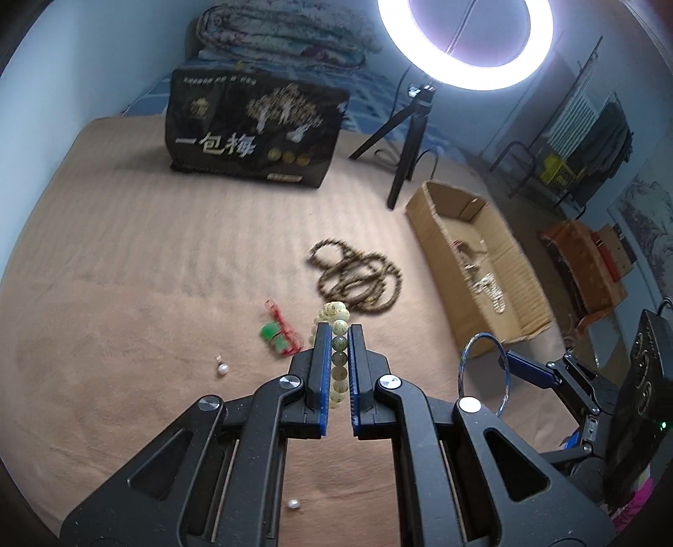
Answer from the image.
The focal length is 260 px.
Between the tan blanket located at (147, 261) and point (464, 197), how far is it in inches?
roughly 18.8 inches
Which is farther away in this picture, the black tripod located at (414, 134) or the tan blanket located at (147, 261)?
the black tripod
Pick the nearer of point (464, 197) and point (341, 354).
point (341, 354)
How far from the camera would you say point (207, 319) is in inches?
roughly 8.5 inches
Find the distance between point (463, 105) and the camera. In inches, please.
roughly 58.8 inches
